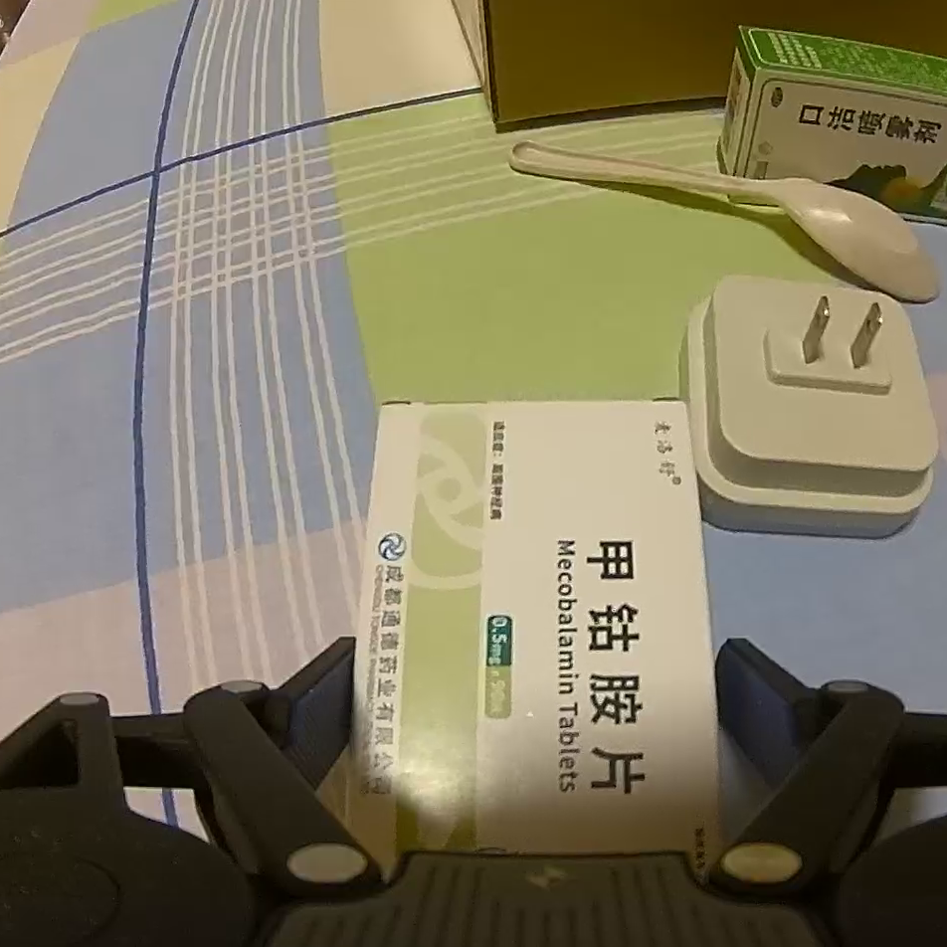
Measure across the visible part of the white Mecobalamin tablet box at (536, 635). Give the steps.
True size ≈ 6.7 cm
Endpoints: (364, 639), (710, 632)
Size in the image = √((710 - 364)² + (639 - 632)²) = 346 px
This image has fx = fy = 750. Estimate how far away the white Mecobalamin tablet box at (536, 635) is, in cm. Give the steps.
Depth = focal length × true size / size in the image = 750 × 6.7 / 346 = 14.5 cm
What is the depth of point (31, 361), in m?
0.209
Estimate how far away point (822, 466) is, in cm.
16.0
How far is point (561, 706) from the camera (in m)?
0.133
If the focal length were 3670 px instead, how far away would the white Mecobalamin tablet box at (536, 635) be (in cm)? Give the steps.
Depth = focal length × true size / size in the image = 3670 × 6.7 / 346 = 71.1 cm
